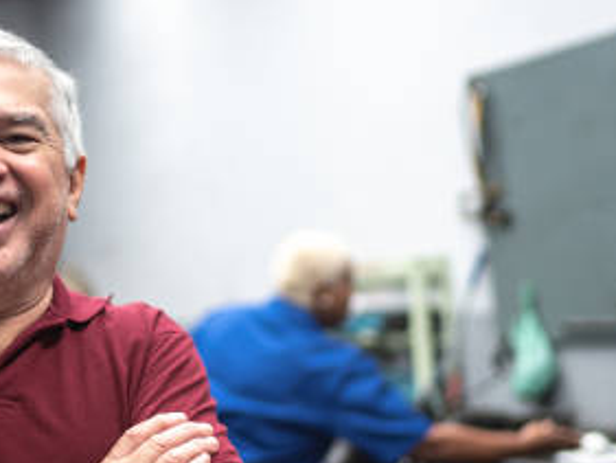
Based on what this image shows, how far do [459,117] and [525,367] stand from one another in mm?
1092

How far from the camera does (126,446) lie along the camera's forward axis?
4.52ft

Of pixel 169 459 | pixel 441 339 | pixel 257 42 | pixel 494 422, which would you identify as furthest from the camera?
pixel 257 42

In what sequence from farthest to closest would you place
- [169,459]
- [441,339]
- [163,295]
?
[163,295], [441,339], [169,459]

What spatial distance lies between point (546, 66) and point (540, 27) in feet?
0.53

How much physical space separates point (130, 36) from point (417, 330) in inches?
135

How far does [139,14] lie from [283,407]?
5.05 meters

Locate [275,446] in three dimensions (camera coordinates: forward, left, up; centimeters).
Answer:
(308, 8, -54)

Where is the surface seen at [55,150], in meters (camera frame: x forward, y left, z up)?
(1.49, 0.31, 0.10)

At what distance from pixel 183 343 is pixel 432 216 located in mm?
3848

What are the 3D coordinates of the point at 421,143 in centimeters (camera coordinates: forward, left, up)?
(533, -48, 37)

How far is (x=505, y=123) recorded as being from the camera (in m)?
4.88

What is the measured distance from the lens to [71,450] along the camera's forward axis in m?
1.39

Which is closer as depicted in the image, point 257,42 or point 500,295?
point 500,295

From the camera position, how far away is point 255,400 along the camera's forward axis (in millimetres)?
3081

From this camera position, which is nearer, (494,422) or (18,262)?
(18,262)

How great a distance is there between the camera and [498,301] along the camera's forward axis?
16.2 ft

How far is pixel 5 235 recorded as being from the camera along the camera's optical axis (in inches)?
55.8

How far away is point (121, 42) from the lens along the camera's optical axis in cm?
795

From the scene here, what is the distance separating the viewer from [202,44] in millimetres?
7016

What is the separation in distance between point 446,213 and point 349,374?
2.23 meters

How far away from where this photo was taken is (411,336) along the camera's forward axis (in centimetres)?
537
